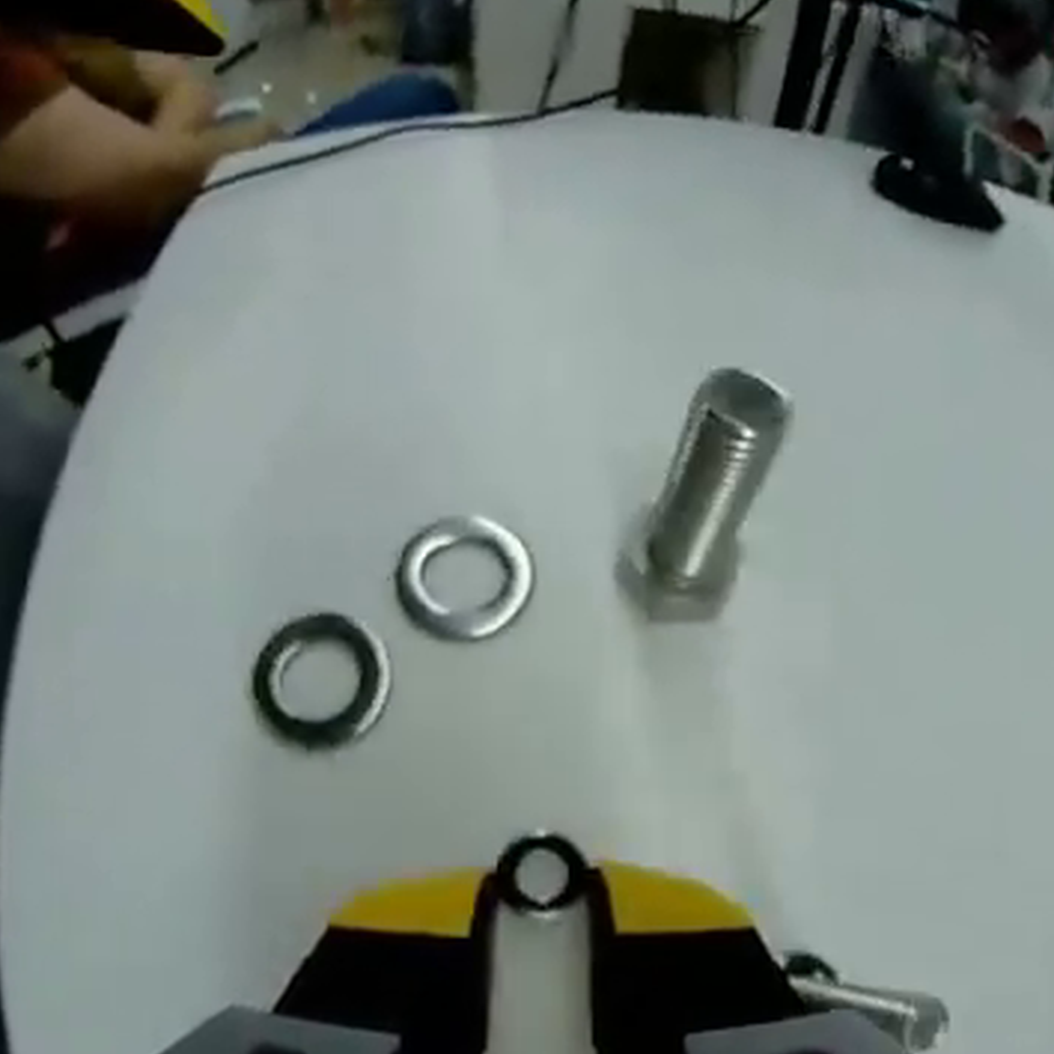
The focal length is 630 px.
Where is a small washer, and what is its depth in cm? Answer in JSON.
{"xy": [480, 623], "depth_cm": 15.8}
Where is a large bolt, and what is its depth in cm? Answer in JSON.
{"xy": [680, 564], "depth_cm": 14.5}
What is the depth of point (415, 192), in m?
0.269
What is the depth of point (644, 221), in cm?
25.2
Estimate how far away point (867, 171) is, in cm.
31.0
